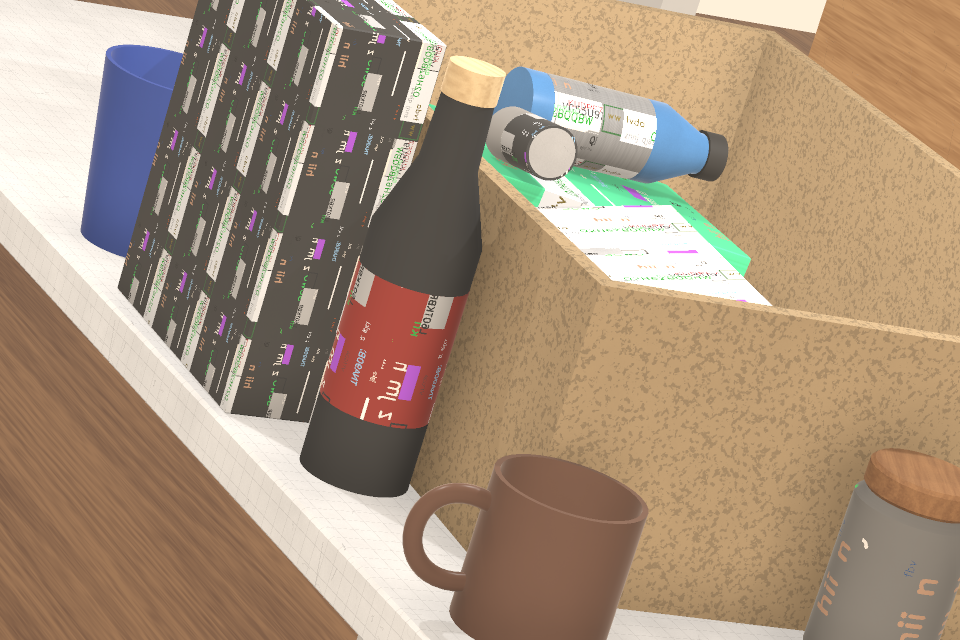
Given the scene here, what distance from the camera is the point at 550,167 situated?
7.521 ft

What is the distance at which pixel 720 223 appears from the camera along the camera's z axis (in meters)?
2.63

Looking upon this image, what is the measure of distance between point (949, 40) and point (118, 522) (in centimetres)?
105.4

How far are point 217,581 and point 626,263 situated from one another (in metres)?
2.09

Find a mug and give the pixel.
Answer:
(535, 550)

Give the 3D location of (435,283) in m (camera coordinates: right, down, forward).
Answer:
(-0.023, -0.019, 2.026)

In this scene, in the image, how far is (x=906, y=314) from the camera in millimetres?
2408

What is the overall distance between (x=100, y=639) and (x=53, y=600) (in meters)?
0.09

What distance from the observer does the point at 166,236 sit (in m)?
2.21

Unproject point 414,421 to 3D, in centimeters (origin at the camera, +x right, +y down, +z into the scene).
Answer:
(-3.4, 5.3, 205.6)

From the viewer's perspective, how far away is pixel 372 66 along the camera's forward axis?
81.45 inches

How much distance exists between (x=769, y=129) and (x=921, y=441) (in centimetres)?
57.7

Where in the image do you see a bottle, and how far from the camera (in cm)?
[618, 128], 238.5 cm

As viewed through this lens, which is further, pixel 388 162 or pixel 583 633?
pixel 388 162

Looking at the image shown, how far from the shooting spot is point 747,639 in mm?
2026

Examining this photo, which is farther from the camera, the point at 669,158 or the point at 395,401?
the point at 669,158

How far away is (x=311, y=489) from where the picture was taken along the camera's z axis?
2045 millimetres

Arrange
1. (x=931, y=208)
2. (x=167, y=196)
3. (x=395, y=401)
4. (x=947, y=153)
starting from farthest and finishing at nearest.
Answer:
(x=947, y=153) → (x=931, y=208) → (x=167, y=196) → (x=395, y=401)

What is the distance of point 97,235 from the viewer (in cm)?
232.2
